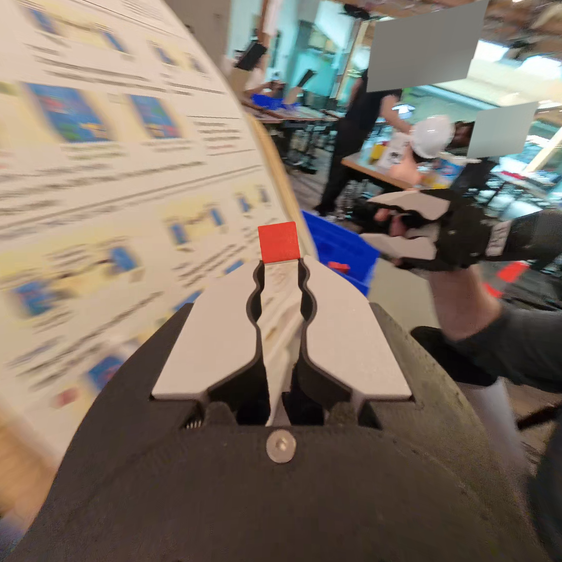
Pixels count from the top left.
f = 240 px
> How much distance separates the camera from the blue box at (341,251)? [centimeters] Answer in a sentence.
The blue box at (341,251) lies at roughly 67 centimeters from the camera.
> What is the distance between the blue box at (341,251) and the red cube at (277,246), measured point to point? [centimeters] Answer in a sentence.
The direct distance between the blue box at (341,251) and the red cube at (277,246) works out to 57 centimeters.
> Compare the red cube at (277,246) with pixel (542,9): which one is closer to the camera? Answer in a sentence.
Looking at the red cube at (277,246) and pixel (542,9), what sits nearer the lens is the red cube at (277,246).
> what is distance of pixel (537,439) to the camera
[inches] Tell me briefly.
The depth of pixel (537,439) is 51 inches.
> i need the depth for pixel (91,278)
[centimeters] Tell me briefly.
The distance from the camera to pixel (91,278) is 13 centimeters.
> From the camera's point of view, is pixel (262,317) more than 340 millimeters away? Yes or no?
no
